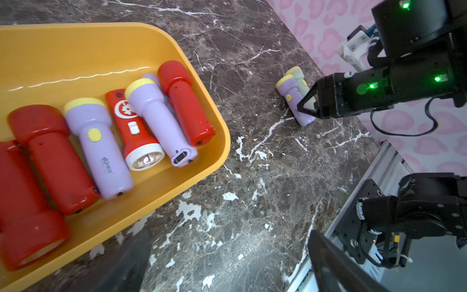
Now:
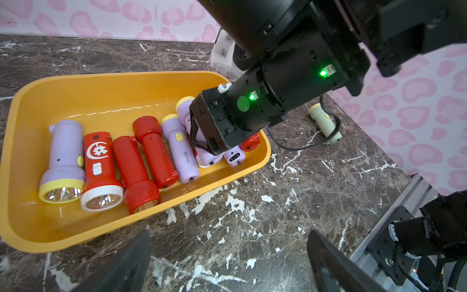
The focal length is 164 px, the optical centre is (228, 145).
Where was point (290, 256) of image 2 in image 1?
[254, 261]
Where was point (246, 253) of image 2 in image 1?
[202, 271]
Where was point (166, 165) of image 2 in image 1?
[73, 182]
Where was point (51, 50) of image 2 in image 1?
out of view
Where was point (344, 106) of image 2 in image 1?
[324, 67]
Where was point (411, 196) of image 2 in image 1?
[379, 166]
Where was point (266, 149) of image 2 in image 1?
[224, 140]
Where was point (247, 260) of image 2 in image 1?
[203, 279]
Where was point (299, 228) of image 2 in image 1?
[266, 225]
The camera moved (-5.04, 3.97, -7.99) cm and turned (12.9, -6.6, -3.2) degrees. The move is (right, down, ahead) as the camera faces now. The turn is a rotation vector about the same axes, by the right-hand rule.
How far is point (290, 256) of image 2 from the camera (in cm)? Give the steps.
Match in image 1: (254, 261)
Lens distortion: small, but non-square pixels can throw off triangulation
Depth: about 27.9 cm
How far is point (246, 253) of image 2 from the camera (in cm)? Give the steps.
Match in image 1: (202, 271)
Lens distortion: small, but non-square pixels can throw off triangulation
Depth: about 26.3 cm
